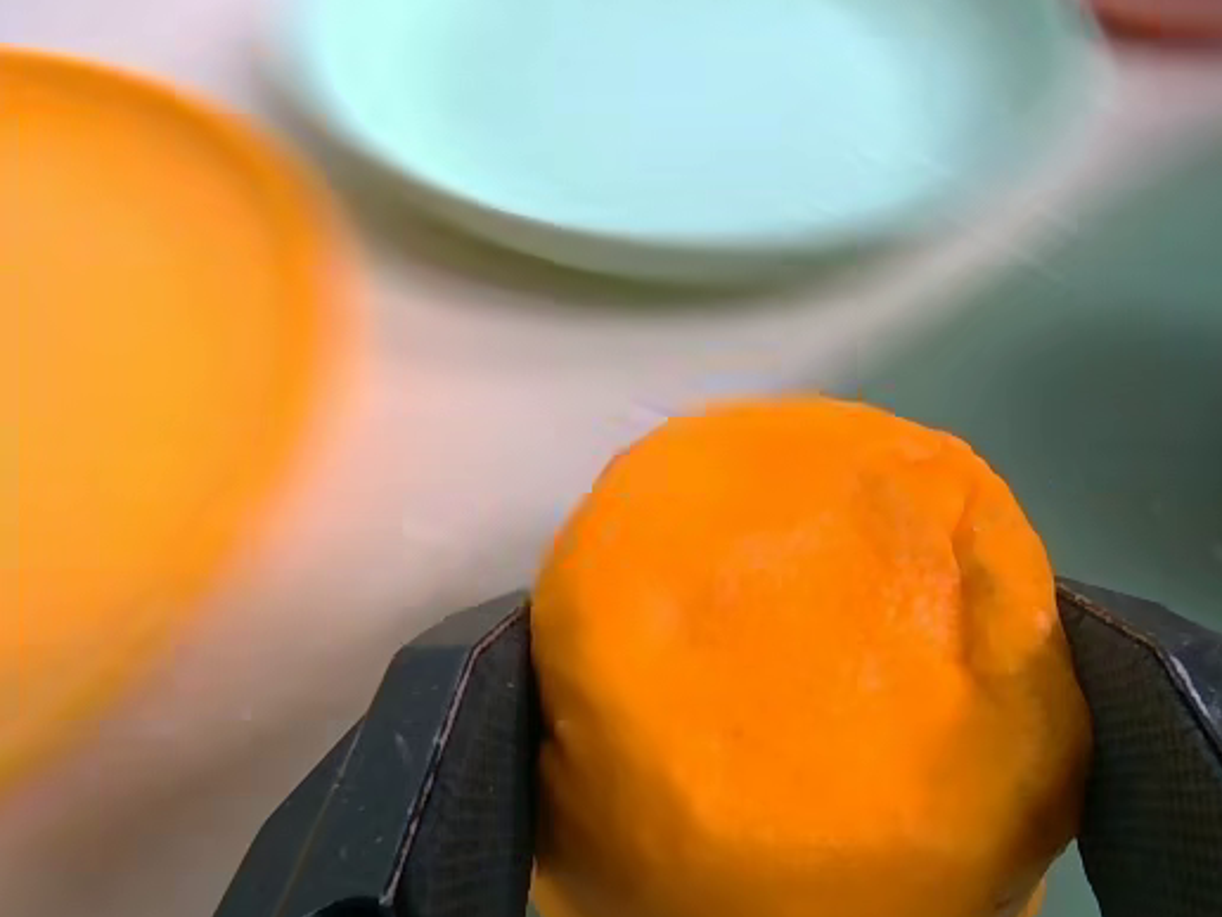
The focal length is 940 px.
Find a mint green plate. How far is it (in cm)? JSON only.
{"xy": [486, 81], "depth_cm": 23.9}
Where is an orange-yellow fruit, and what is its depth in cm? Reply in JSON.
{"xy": [813, 766], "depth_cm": 7.9}
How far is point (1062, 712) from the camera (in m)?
0.086
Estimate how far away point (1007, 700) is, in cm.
8.4
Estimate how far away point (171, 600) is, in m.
0.146
